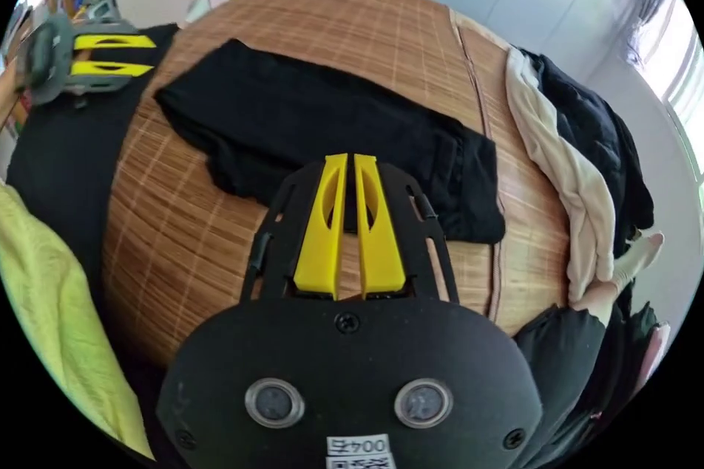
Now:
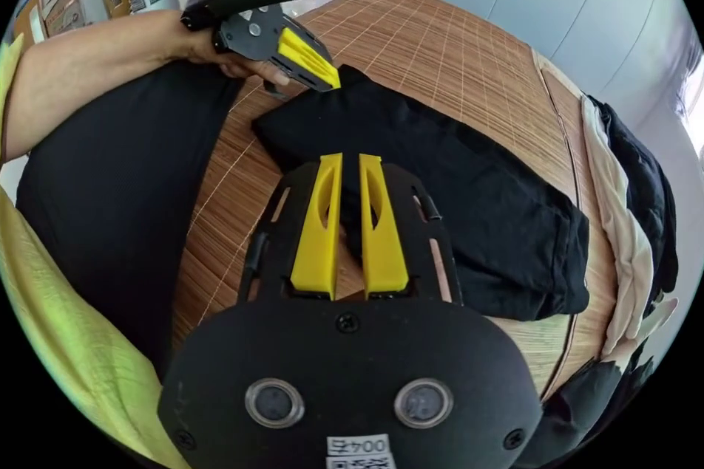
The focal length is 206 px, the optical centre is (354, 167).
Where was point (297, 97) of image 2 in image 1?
[188, 71]
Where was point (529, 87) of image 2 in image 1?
[434, 39]
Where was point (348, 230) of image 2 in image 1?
[208, 156]
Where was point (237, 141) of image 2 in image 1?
[146, 112]
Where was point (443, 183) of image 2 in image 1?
[292, 112]
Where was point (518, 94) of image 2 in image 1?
[416, 44]
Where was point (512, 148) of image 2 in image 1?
[391, 84]
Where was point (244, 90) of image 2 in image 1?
[156, 75]
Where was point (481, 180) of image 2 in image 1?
[335, 107]
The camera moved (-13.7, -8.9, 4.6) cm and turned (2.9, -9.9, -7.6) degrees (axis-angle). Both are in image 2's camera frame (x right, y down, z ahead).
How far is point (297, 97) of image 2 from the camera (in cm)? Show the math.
Match in image 1: (188, 71)
Lens distortion: too large to triangulate
Depth by eye ≈ 27.9 cm
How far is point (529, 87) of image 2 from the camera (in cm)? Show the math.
Match in image 1: (434, 39)
Lens distortion: too large to triangulate
Depth by eye ≈ 45.6 cm
